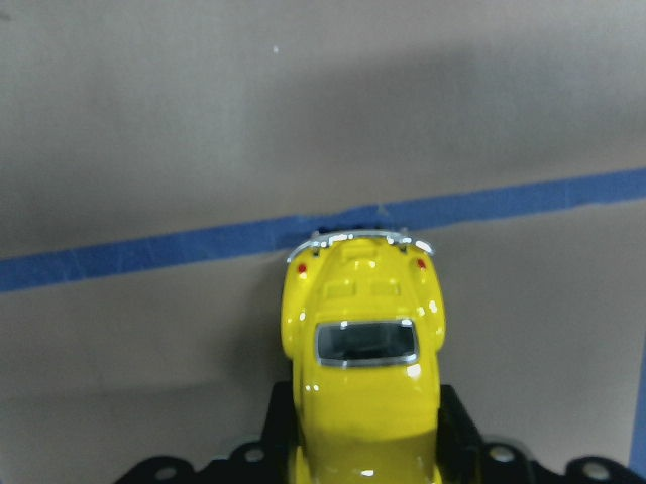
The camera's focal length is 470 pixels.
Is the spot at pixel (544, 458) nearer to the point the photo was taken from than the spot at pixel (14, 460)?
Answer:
nope
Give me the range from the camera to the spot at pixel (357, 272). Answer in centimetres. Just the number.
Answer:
13.6
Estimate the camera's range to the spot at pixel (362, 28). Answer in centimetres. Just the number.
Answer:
12.8
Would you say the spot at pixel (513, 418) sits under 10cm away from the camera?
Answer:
nope
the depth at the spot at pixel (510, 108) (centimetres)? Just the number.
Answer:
14.0
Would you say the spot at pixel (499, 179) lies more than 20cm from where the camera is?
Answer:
nope
